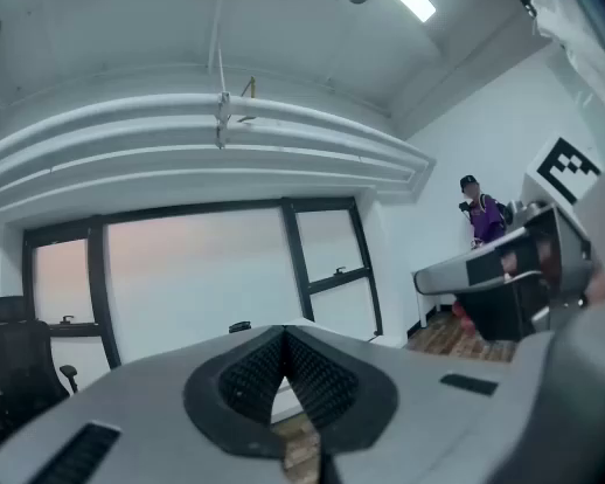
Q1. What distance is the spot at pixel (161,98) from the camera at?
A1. 21.8 in

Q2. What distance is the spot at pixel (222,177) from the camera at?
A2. 47.1 in

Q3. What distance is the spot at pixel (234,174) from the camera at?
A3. 48.9 in

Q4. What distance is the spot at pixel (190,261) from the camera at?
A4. 50.2 in

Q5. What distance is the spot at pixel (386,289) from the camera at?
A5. 75.5 in

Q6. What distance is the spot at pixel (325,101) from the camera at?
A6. 74.4 in

